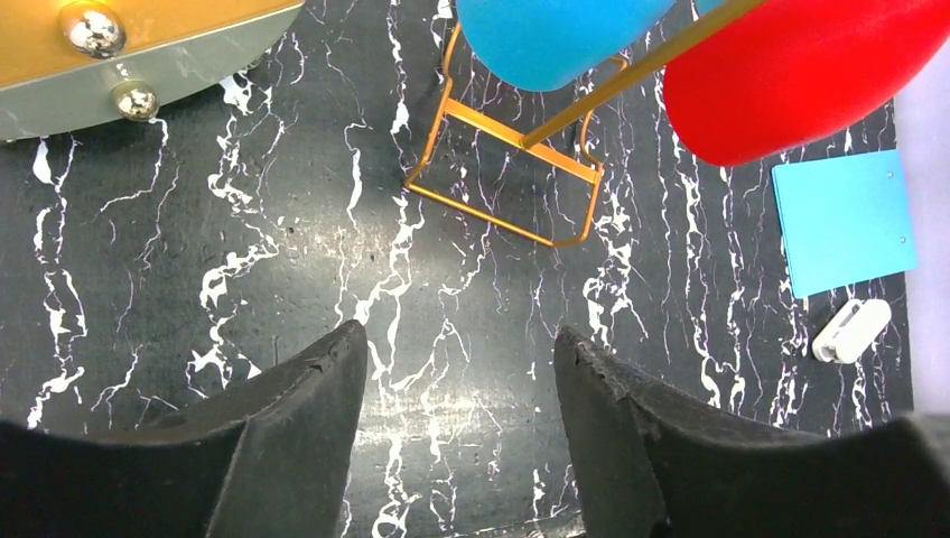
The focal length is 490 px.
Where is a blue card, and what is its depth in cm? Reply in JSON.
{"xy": [839, 195], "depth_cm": 60.8}
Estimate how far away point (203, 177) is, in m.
0.34
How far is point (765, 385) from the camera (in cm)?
54.6
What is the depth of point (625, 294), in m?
0.48
